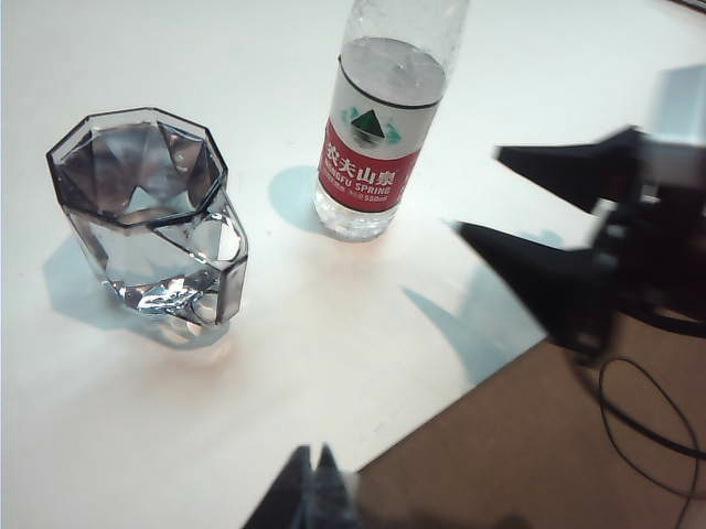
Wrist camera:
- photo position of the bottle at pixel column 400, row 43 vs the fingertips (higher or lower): higher
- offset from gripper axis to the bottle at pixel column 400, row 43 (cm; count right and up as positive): [2.7, 5.4]
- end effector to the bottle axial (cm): 22.2
